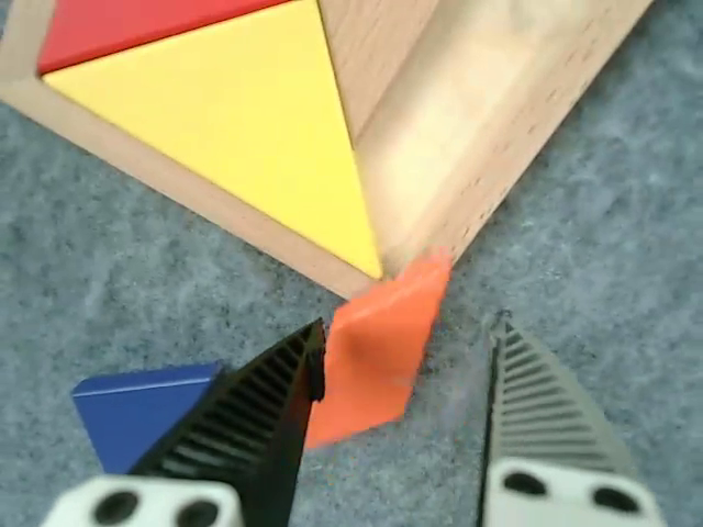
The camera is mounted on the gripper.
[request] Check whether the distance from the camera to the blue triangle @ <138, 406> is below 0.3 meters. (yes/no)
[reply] yes
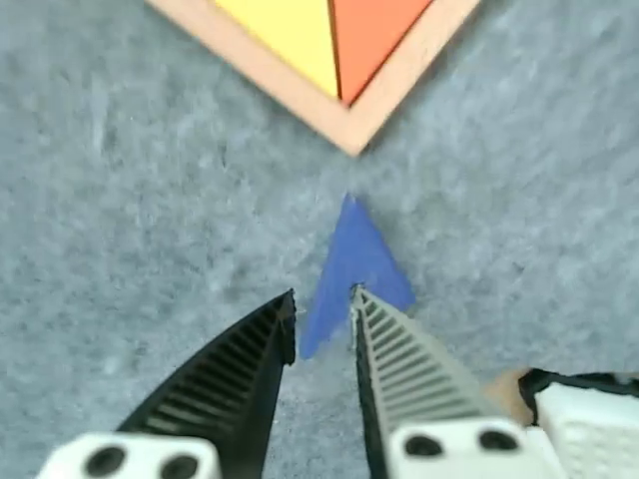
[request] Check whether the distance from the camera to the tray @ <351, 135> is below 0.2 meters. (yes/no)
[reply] yes
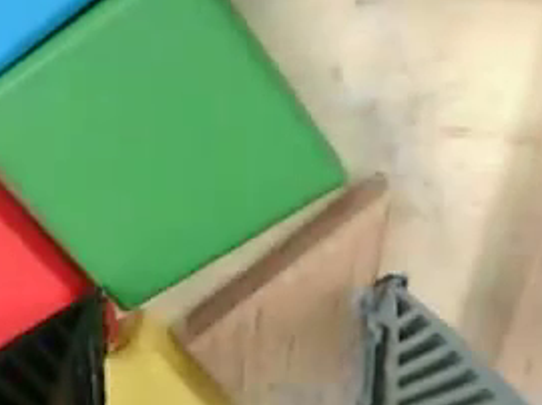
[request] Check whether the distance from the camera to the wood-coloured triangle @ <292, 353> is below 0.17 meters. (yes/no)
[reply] yes
